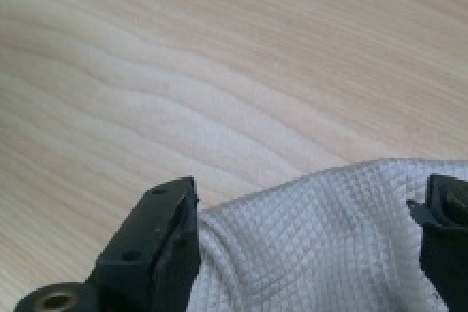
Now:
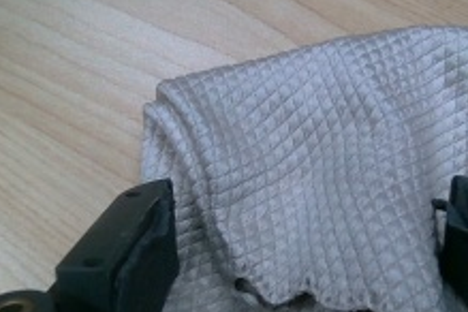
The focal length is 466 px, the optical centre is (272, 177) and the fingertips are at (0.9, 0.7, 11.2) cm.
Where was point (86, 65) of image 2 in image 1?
[136, 189]
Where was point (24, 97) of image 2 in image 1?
[89, 216]
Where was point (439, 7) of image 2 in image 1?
[408, 131]
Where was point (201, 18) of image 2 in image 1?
[224, 148]
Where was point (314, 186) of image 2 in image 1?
[320, 280]
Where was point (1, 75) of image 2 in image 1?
[71, 199]
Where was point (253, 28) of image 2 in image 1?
[264, 156]
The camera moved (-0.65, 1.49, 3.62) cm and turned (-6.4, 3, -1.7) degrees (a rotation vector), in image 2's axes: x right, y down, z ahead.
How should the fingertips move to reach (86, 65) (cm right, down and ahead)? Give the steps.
Same point in image 1: (136, 189)
Lens distortion: small
Without the rotation = (136, 189) rotated by (6.4, -3, 1.7) degrees = (109, 132)
Disparity in y = 132 - 65 = 67 px
Pixels from centre = 132 - 177 = -45 px
Depth = (focal length * move down - pixels from centre * move ahead) / disparity = (466 * 1.49 - (-45) * 3.62) / 67 = (694.34 - (-162.9)) / 67 = 857.24 / 67 = 12.8 cm
Right of the camera = (x - centre x) * depth / focal length = (86 - 272) * 12.8 / 466 = -5.1 cm
Down from the camera = (y - centre y) * depth / focal length = (65 - 177) * 12.8 / 466 = -3.1 cm
Offset = (right, down, depth) - fingertips = (-5.1, -3.1, 12.8) - (0.9, 0.7, 11.2) = (-6.0, -3.8, 1.6) cm
Would closing now pinch that exact spot? no
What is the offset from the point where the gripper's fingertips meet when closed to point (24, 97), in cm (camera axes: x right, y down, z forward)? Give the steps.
Same point in image 1: (89, 216)
Lens distortion: small
Without the rotation = (89, 216) rotated by (6.4, -3, 1.7) degrees = (60, 158)
Disparity in y = 158 - 97 = 61 px
Pixels from centre = 158 - 177 = -19 px
Depth = (focal length * move down - pixels from centre * move ahead) / disparity = (466 * 1.49 - (-19) * 3.62) / 61 = (694.34 - (-68.78)) / 61 = 763.12 / 61 = 12.5 cm
Right of the camera = (x - centre x) * depth / focal length = (24 - 272) * 12.5 / 466 = -6.7 cm
Down from the camera = (y - centre y) * depth / focal length = (97 - 177) * 12.5 / 466 = -2.1 cm
Offset = (right, down, depth) - fingertips = (-6.7, -2.1, 12.5) - (0.9, 0.7, 11.2) = (-7.6, -2.8, 1.3) cm
Would closing now pinch that exact spot? no
